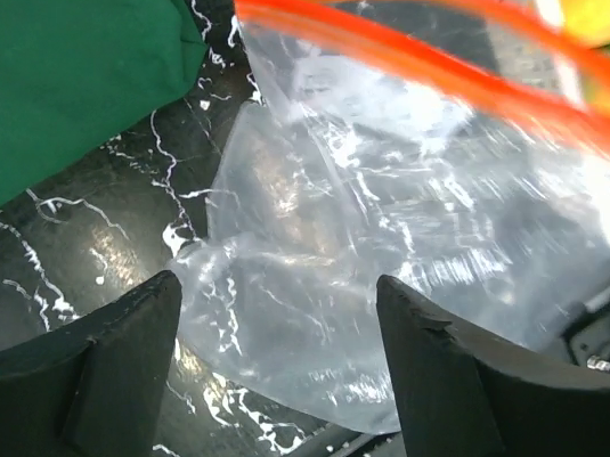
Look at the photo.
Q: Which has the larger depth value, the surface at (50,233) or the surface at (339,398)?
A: the surface at (339,398)
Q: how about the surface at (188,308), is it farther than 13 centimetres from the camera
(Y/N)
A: Y
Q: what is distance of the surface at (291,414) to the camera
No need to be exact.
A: about 35 centimetres
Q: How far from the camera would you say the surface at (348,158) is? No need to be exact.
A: about 31 centimetres
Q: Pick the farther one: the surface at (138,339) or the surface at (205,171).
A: the surface at (205,171)
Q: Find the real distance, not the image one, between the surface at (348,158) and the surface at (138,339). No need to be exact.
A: about 23 centimetres
